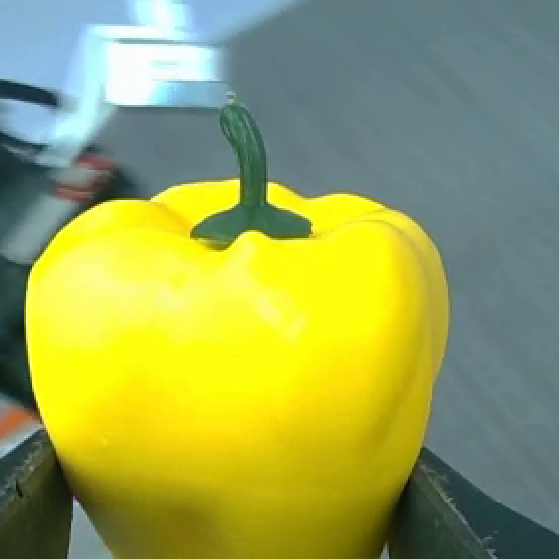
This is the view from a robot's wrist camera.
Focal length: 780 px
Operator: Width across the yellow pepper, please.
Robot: approx. 6.7 centimeters
